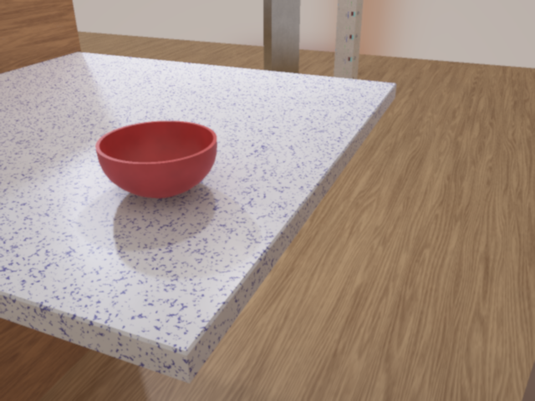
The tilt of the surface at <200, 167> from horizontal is 80°.
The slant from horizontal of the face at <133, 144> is 72°.
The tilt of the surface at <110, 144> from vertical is 5°.
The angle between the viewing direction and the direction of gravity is 62°.
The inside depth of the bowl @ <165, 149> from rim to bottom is 5 cm.
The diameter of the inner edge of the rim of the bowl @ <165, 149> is 12 cm.
